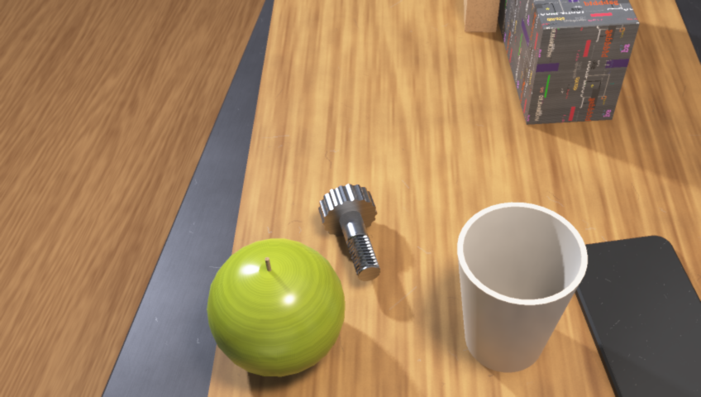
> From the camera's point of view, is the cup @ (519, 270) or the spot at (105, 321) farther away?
The spot at (105, 321).
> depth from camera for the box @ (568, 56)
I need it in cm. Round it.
57 centimeters.
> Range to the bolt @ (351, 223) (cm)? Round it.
52 centimeters.
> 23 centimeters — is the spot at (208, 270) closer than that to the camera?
No.
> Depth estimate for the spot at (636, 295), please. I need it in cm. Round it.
50 centimeters.
